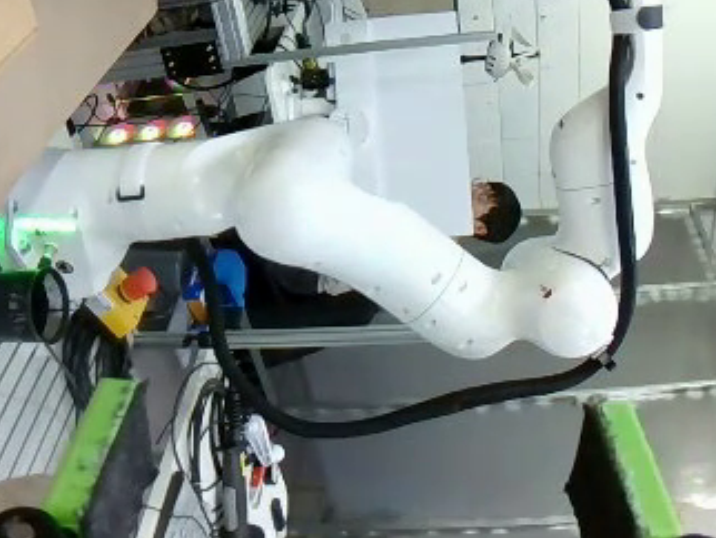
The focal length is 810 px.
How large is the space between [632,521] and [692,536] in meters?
0.011

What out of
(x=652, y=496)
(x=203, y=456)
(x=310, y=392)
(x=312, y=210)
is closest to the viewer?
(x=652, y=496)

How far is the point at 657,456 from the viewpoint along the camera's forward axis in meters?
3.078

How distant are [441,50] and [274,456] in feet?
3.642

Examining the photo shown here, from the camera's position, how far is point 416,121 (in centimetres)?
204.6

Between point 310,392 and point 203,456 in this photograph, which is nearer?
point 203,456

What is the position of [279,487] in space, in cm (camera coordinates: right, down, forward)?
(-15.6, 44.3, 158.5)

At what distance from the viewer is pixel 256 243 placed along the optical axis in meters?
0.839

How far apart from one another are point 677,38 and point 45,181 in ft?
10.665

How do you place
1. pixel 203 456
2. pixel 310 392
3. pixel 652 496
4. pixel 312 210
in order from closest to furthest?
1. pixel 652 496
2. pixel 312 210
3. pixel 203 456
4. pixel 310 392

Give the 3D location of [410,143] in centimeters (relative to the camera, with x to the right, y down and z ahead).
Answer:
(13.6, -32.3, 206.4)

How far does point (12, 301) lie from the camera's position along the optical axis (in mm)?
787

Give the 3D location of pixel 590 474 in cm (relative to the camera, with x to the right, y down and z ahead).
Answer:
(4.0, 3.6, 13.3)

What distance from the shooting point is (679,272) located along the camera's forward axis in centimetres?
376.8

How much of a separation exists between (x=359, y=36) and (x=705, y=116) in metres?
2.323

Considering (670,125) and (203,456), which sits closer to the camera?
(203,456)

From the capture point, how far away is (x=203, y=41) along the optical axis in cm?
209.4

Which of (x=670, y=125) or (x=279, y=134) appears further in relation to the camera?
(x=670, y=125)

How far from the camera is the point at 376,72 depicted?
2024 mm

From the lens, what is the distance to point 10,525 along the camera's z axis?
0.099m

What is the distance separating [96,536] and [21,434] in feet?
2.867

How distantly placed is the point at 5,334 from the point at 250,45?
1.280 meters

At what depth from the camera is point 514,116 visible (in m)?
3.694
